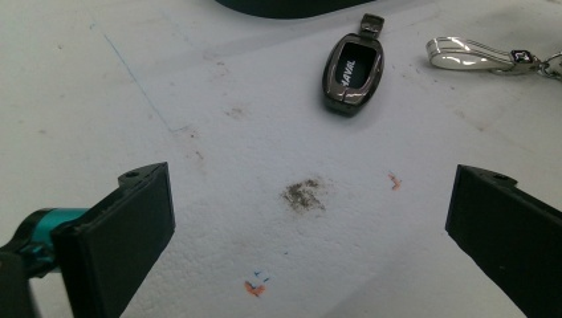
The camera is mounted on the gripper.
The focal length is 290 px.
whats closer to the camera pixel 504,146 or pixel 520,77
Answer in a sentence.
It's pixel 504,146.
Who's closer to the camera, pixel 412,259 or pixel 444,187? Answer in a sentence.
Pixel 412,259 is nearer.
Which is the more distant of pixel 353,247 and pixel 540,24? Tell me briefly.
Pixel 540,24, by depth.
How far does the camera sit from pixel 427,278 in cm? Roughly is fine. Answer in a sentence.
I'd say 14 cm.
